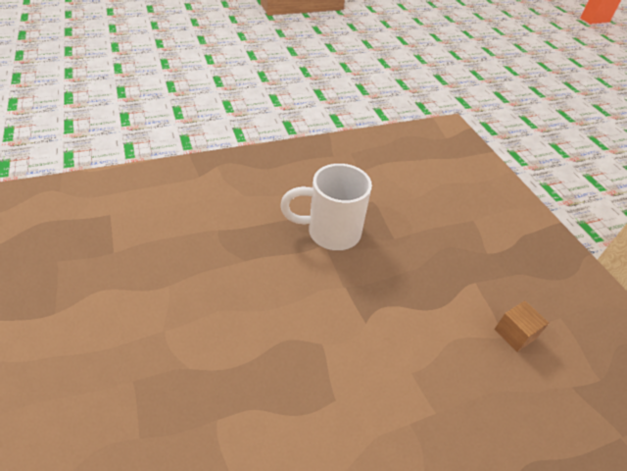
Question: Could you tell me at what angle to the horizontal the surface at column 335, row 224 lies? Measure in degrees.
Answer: 90°

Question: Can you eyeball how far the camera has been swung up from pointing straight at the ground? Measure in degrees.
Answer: 43°

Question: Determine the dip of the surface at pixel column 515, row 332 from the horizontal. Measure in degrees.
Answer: 89°

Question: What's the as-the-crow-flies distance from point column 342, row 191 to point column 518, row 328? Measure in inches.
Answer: 10 inches

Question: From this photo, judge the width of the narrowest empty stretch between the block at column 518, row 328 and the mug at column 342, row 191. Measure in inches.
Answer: 7 inches

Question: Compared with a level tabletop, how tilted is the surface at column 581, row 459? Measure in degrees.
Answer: 0°

